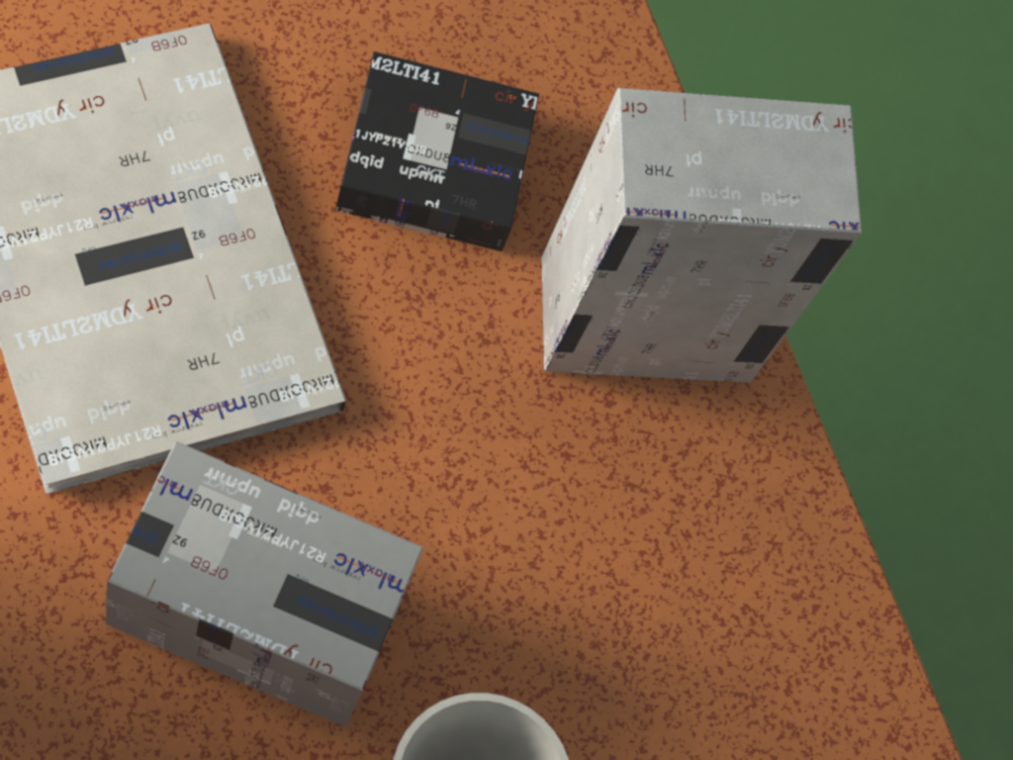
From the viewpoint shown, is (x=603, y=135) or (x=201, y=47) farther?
(x=201, y=47)

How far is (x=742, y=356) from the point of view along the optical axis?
1056mm

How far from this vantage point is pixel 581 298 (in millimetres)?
991

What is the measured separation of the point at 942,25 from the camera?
7.101ft

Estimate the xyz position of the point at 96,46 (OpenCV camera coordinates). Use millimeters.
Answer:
(-203, -165, 1093)

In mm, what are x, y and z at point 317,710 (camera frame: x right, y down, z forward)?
(-84, 146, 980)

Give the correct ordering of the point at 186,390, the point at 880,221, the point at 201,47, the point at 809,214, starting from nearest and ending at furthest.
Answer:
the point at 809,214, the point at 186,390, the point at 201,47, the point at 880,221

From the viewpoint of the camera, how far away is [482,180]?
107.1 centimetres

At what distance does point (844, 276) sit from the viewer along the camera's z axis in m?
2.040

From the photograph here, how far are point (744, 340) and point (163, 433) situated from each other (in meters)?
0.273

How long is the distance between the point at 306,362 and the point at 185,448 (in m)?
0.102

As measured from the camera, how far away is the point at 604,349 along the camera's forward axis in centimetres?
104.5

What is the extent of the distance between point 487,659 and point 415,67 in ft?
0.964

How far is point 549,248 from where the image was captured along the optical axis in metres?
1.072

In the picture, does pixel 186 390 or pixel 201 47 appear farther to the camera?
pixel 201 47

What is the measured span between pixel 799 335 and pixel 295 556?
44.49 inches

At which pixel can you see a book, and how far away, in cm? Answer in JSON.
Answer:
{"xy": [145, 263], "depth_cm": 103.9}

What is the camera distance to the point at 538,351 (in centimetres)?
107.3
